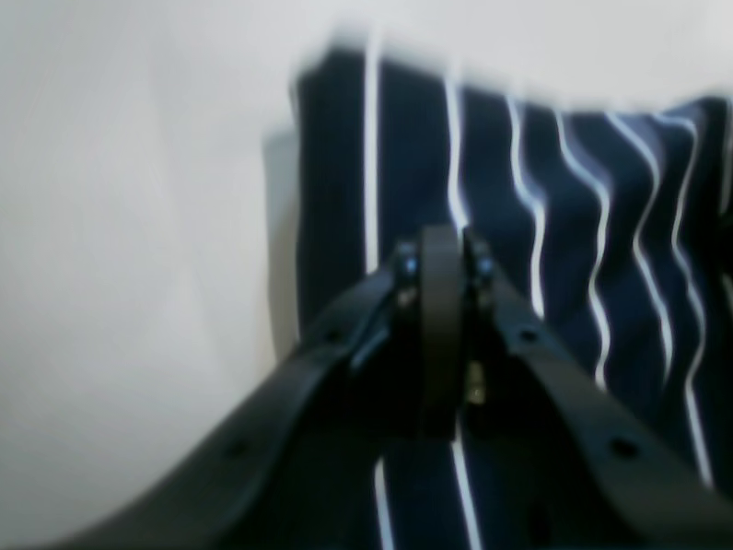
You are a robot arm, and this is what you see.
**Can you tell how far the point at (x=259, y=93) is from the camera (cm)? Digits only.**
17.6

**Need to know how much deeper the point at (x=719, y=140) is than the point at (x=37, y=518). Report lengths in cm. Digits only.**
4.4

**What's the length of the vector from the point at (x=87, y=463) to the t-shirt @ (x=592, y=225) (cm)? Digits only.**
17.7

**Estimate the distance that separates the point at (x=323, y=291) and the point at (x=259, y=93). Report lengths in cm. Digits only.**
7.1

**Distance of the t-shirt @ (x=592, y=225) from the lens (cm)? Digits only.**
17.2

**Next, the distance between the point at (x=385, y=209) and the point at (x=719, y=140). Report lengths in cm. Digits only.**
15.2

